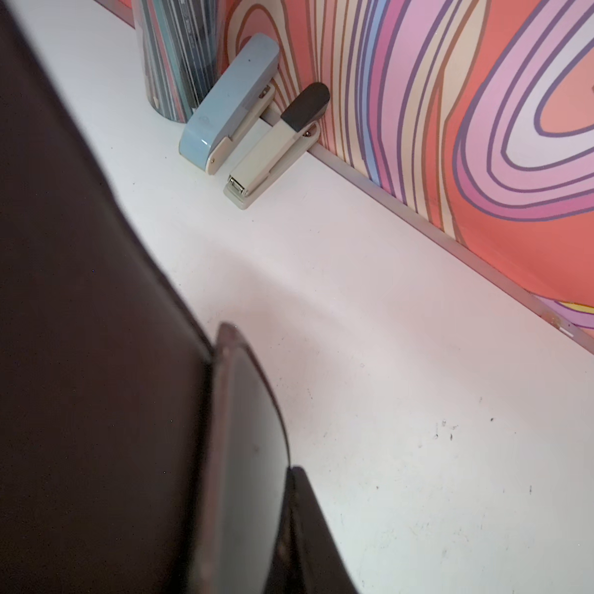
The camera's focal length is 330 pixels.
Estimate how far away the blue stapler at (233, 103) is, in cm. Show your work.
Physical size ~ 15.5 cm
Edge pixels: (190, 160), (278, 47)
Apparent size = sqrt((278 - 190)**2 + (160 - 47)**2) = 143 px
Depth = focal length * physical size / apparent size = 330 * 15.5 / 143 = 35.8 cm
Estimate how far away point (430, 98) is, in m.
0.343
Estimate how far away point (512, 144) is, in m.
0.332
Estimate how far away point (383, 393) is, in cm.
35.0
